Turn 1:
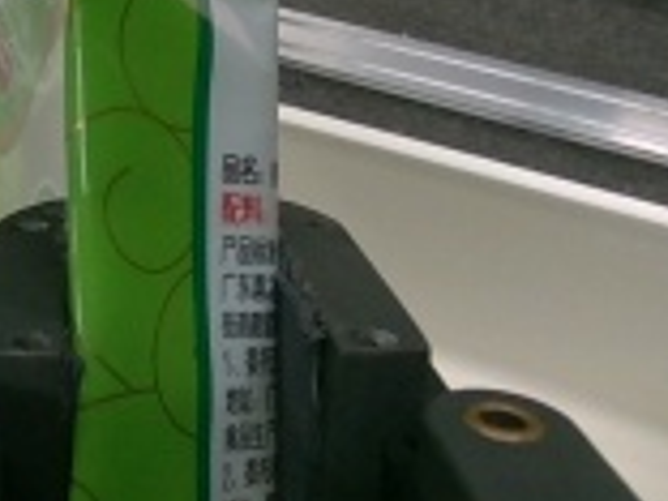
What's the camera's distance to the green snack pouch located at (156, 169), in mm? 81
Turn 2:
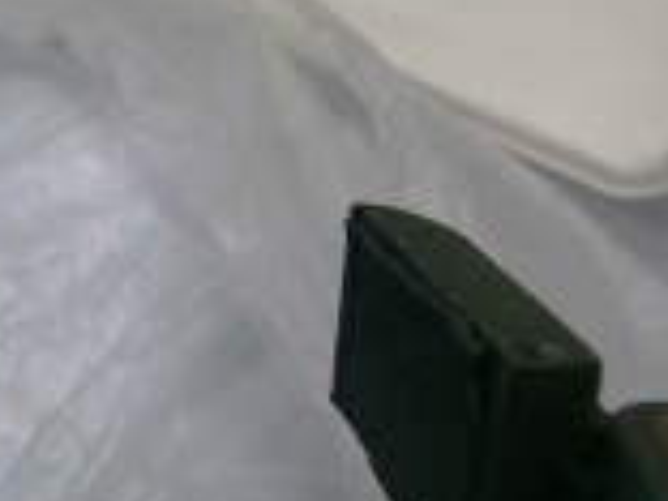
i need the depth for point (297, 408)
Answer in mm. 198
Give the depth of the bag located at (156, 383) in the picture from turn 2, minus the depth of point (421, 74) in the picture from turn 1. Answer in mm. -1053
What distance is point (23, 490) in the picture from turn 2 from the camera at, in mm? 185
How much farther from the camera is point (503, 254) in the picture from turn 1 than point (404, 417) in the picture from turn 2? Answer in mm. 150
